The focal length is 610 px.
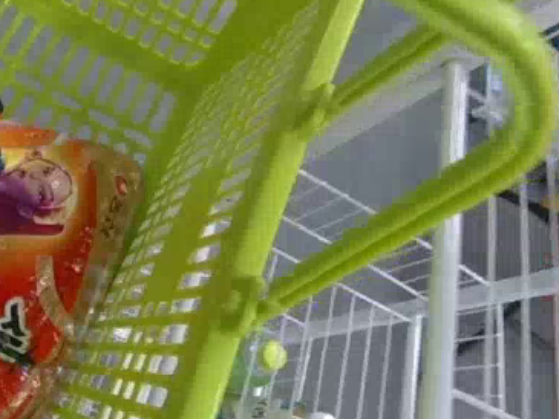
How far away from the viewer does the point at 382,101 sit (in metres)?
0.375

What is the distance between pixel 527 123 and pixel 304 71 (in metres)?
0.139

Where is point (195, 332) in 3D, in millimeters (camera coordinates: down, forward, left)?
(42, 208, 29)

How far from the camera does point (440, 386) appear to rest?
251 millimetres

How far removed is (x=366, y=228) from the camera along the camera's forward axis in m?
0.161

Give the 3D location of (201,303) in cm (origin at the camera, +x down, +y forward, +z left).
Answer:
(3.3, 21.6, 2.8)

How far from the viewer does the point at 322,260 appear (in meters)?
0.174

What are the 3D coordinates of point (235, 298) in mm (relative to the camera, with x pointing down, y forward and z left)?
(29, 201, 15)

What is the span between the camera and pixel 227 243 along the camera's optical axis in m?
0.222

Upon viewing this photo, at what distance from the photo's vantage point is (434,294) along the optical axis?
27.3 cm

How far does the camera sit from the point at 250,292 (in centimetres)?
19.9

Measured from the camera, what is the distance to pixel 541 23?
305 mm

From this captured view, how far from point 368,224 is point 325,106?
0.073 metres

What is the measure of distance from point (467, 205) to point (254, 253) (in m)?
0.089

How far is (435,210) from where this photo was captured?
0.143 metres
